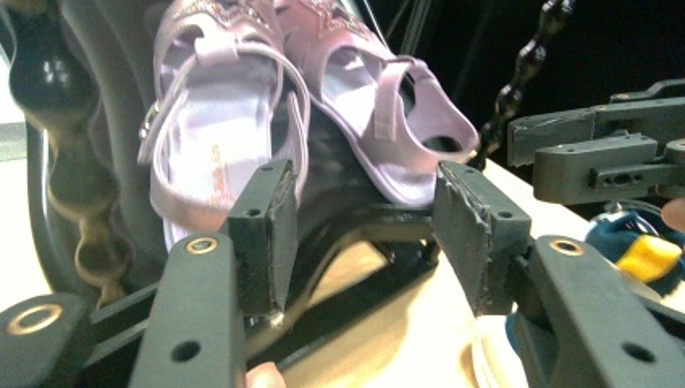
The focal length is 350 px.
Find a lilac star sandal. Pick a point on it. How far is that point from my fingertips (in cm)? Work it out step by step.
Where the fingertips would meet: at (373, 200), depth ~ 11.2 cm
Lilac star sandal: at (353, 71), depth ~ 23.5 cm
Forward = object depth - fingertip depth = 23.5 - 11.2 = 12.3 cm
Right of the fingertips ~ -0.3 cm
Down from the fingertips ~ -8.4 cm
Total distance = sqrt(forward**2 + right**2 + down**2) = sqrt(12.3**2 + (-0.3)**2 + (-8.4)**2) = 14.9 cm
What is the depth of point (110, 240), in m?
0.11
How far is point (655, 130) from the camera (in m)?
0.17
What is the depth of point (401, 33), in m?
1.44
